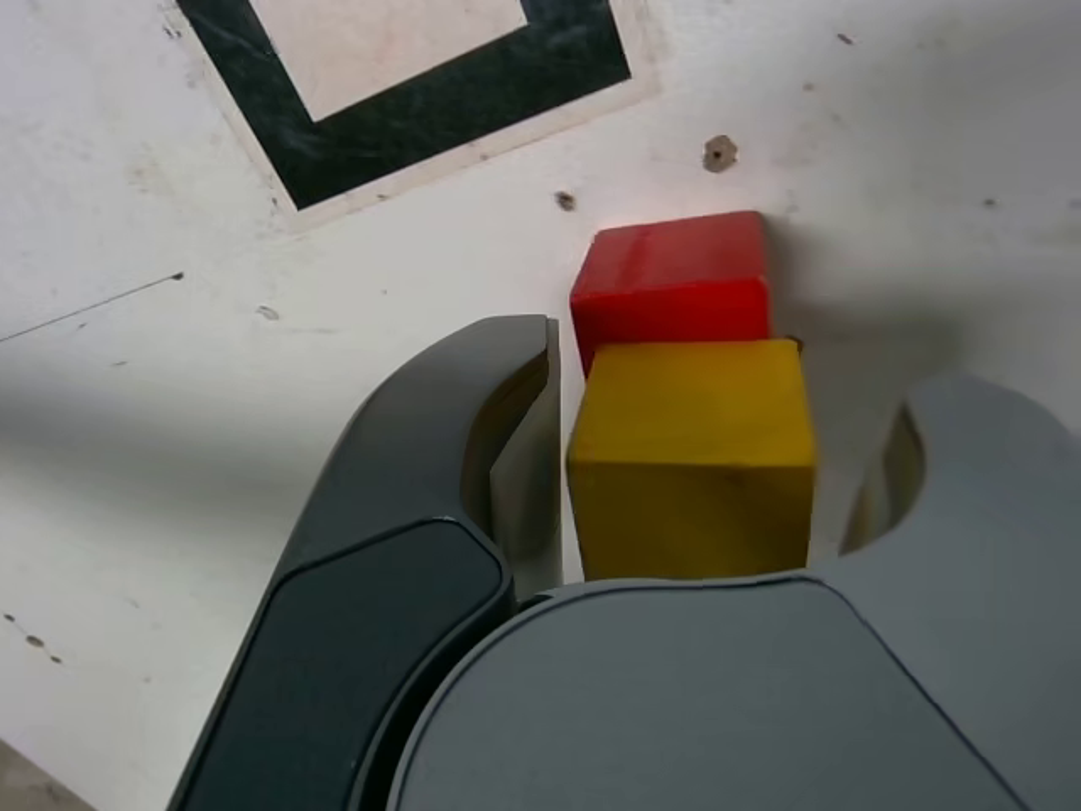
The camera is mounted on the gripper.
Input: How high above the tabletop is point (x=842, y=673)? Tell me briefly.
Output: It's 13 centimeters up.
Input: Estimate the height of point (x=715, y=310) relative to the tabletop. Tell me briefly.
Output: It's 4 centimeters up.
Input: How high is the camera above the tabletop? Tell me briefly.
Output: It's 16 centimeters up.
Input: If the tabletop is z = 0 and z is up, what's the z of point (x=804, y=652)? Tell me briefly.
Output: It's 13 centimeters up.
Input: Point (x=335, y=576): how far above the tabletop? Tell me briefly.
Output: It's 12 centimeters up.
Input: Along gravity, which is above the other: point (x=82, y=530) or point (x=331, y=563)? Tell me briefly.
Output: Point (x=331, y=563) is higher.
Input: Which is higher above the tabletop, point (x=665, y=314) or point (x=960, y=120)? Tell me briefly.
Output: Point (x=665, y=314) is higher.
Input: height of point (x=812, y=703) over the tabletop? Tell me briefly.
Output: It's 13 centimeters up.
